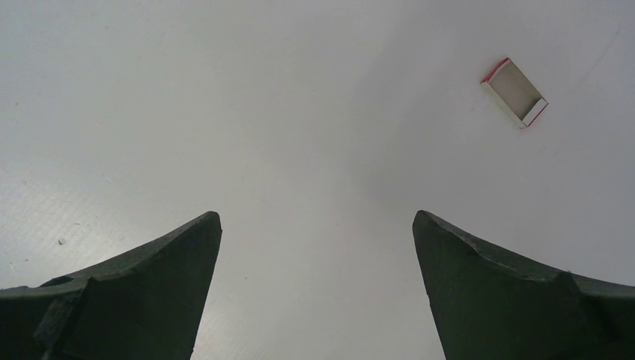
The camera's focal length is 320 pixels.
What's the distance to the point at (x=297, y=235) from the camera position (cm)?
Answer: Looks like 29.6 cm.
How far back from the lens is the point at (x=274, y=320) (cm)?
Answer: Approximately 29.0 cm.
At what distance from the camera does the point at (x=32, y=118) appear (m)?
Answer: The camera is 0.259 m from the point at (x=32, y=118).
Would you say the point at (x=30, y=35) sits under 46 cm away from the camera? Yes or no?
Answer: yes
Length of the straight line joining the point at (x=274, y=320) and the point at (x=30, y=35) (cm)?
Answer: About 31.4 cm, straight-line.
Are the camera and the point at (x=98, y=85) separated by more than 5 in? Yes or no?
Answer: yes
